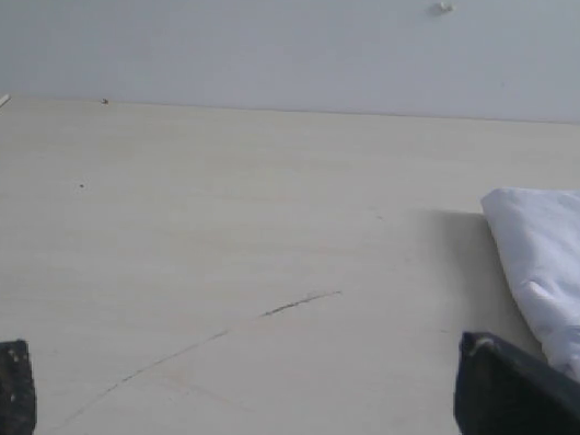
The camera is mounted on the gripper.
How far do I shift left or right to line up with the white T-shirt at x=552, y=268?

To be in line with the white T-shirt at x=552, y=268, the fingertips should slide 21.6 centimetres to the right.

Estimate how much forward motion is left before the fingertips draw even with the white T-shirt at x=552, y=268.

Looking down the gripper's axis, the fingertips are behind the white T-shirt at x=552, y=268 by 24.3 centimetres.

